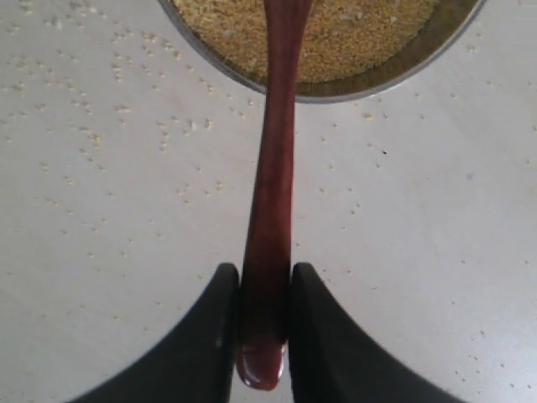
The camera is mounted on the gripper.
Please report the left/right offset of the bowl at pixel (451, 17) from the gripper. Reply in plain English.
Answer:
7.6 centimeters to the right.
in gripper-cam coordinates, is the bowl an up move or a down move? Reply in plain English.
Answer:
Move the hand up.
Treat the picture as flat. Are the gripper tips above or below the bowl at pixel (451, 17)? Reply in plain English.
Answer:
In the picture, the gripper tips are below the bowl at pixel (451, 17).
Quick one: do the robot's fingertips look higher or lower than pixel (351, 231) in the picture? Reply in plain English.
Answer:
In the picture, the robot's fingertips appear lower than pixel (351, 231).
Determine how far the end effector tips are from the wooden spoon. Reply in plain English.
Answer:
It's 1.9 centimeters.
